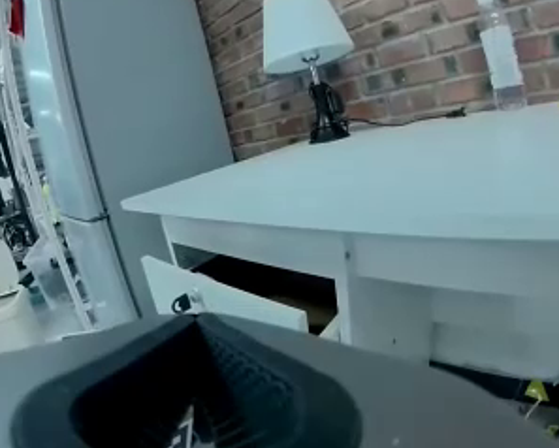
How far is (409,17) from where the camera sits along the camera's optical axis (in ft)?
1.819

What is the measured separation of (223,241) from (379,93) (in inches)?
22.15

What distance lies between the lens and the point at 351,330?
0.291m

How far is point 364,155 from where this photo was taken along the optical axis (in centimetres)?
41.1

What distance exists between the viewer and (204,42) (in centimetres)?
82.1

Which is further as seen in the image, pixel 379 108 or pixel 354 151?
pixel 379 108

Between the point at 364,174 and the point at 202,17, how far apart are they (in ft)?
3.196

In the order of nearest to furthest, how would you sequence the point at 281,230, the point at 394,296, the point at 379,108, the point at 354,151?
the point at 281,230 < the point at 394,296 < the point at 354,151 < the point at 379,108

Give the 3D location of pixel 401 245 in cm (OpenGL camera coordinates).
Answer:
(9.8, -1.8, -23.3)

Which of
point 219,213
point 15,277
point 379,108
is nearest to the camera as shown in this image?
point 219,213

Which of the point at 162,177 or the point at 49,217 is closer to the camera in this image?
the point at 162,177

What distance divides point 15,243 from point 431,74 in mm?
3980

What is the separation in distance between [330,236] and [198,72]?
0.801 meters

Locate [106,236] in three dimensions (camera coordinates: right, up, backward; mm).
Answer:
(-434, -43, -637)

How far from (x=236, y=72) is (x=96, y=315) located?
1129 mm

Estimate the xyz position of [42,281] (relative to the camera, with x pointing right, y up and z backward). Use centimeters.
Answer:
(-109.4, -32.1, -105.2)

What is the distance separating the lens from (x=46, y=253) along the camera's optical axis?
109.2cm

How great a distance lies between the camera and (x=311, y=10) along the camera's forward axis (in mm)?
512

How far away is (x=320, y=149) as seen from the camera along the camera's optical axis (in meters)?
0.561

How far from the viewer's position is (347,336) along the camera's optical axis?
295 mm

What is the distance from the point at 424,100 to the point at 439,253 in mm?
554

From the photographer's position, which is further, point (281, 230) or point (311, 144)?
point (311, 144)

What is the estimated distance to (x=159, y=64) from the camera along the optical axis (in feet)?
2.293
